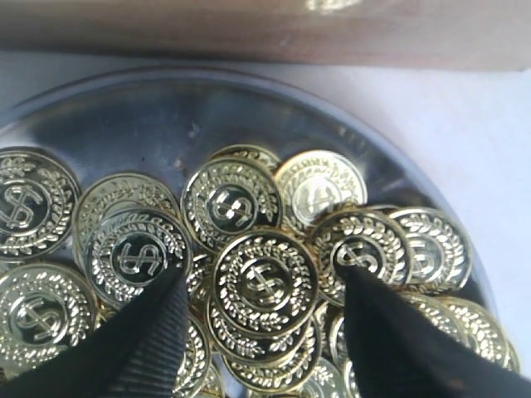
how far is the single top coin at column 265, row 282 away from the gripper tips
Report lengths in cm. 0.6 cm.
